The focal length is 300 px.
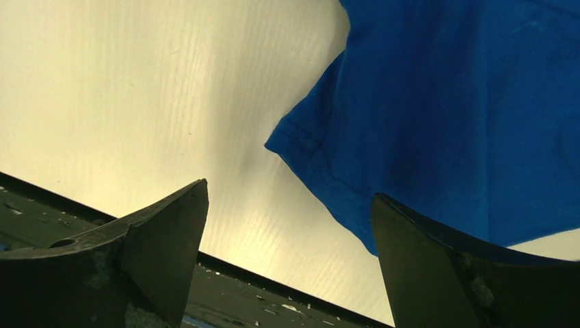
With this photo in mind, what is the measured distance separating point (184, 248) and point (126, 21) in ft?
0.39

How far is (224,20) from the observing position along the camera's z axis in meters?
0.14

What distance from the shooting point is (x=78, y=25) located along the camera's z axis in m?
0.15

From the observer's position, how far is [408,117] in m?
0.14

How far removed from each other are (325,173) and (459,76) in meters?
0.08

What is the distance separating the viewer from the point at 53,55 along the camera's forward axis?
0.16m

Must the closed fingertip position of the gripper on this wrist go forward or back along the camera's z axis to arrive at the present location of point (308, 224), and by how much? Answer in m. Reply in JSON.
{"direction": "forward", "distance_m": 0.033}

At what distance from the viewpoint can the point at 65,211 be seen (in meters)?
0.21

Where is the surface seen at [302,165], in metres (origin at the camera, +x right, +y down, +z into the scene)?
(0.006, 0.000, 0.164)

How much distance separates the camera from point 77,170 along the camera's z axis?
0.641 ft

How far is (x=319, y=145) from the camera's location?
0.518 ft

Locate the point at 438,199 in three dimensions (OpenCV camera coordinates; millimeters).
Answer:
(79, 19, 160)

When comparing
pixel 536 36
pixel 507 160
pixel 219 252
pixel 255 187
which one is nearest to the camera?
pixel 536 36

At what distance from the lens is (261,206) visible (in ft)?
0.60

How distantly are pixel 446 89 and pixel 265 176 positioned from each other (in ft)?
0.34

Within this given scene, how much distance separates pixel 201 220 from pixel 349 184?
0.08 meters

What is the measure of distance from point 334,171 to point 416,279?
3.05 inches

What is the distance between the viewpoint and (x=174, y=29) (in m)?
0.15

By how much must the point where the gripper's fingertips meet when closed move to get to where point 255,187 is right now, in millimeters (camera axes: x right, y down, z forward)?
(-19, -3, 29)

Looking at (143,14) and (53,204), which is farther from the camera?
(53,204)

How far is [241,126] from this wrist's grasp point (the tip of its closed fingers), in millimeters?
48

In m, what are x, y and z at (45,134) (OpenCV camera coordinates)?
(-0.158, -0.019, 0.188)

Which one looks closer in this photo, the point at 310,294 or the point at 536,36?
the point at 536,36

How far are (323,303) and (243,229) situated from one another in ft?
0.27

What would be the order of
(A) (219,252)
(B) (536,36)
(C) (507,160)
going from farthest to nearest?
1. (A) (219,252)
2. (C) (507,160)
3. (B) (536,36)

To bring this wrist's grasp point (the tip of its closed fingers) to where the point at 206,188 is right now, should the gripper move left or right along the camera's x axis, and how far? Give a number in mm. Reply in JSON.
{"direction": "left", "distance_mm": 44}

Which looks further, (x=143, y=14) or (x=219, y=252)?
(x=219, y=252)
